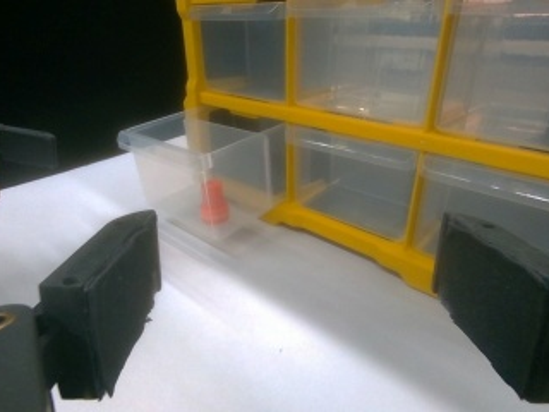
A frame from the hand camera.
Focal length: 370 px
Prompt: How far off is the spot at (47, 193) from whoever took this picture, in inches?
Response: 18.2 in

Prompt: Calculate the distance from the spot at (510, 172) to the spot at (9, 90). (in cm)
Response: 55.0 cm

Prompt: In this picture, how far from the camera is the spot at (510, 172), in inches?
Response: 9.0 in

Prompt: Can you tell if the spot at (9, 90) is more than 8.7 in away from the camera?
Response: yes

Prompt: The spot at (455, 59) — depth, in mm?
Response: 233 mm

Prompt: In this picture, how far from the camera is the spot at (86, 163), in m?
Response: 0.558 m

